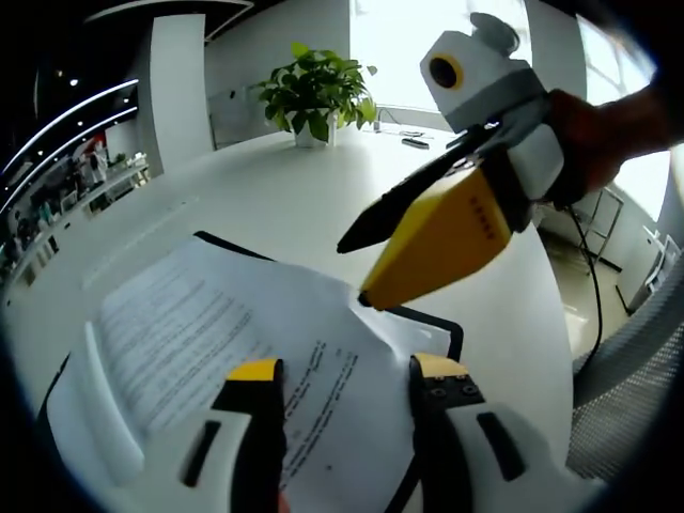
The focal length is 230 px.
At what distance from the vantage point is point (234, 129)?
251.3 centimetres

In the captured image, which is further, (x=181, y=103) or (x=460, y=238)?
(x=181, y=103)

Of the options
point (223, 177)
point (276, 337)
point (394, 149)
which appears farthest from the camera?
point (394, 149)

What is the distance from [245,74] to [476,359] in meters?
3.346

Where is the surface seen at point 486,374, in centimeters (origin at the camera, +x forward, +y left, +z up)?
(11.0, -9.2, -7.7)

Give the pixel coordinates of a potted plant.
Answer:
[316, 96]

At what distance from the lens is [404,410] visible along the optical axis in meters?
0.093

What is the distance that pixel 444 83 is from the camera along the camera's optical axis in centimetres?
10.1

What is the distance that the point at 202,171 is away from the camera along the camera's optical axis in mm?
544

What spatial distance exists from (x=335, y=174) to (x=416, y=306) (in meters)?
0.319

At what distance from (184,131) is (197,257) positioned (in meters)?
2.713

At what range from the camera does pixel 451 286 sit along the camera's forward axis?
0.572 ft

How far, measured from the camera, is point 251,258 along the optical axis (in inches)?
7.93

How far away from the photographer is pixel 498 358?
117mm

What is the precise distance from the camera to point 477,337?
0.134 m

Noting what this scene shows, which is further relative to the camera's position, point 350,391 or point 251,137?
point 251,137

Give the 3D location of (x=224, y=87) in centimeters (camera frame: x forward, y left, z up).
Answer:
(213.7, 168.6, 236.4)

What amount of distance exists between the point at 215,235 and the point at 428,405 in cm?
27.5
